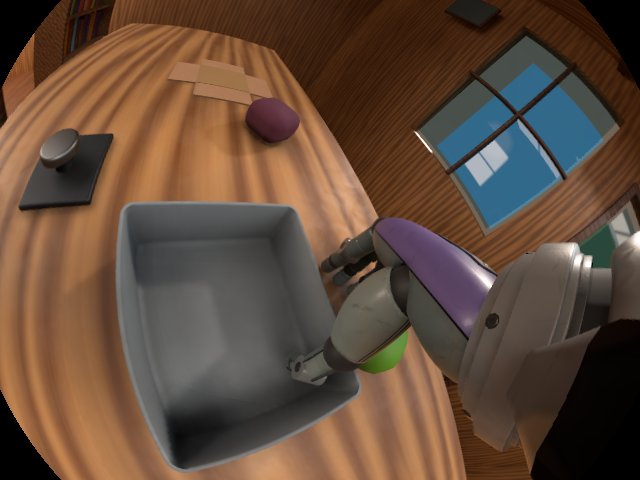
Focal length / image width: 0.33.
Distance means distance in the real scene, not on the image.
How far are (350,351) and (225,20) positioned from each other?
337.3 cm

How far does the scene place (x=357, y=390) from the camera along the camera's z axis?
10.8 cm

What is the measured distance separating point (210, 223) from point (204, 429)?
13.9cm

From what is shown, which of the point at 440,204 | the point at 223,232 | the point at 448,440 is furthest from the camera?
the point at 440,204

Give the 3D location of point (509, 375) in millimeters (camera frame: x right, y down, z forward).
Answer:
(38, 27, 24)

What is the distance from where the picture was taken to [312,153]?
306 millimetres

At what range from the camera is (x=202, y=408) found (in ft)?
0.29

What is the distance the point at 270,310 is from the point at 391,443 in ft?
0.63

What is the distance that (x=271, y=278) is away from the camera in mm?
168

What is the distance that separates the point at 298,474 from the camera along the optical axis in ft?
0.29

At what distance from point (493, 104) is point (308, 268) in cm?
267.9

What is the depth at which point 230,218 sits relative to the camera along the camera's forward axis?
13.6cm

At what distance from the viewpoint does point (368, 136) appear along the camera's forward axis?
2.19m

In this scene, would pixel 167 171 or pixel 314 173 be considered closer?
pixel 167 171

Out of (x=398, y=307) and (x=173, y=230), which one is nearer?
(x=398, y=307)

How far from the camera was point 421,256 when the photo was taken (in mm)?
75

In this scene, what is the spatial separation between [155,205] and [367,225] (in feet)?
0.83

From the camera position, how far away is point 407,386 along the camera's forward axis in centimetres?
18.9

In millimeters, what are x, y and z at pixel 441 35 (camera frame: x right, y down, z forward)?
(1294, -2178, 1234)

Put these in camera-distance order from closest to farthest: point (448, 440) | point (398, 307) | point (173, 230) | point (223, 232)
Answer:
point (398, 307), point (173, 230), point (223, 232), point (448, 440)

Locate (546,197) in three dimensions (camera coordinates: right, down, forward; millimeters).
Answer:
(1675, -314, 905)

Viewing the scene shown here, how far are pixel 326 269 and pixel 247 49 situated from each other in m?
0.73

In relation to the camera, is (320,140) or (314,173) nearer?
(314,173)
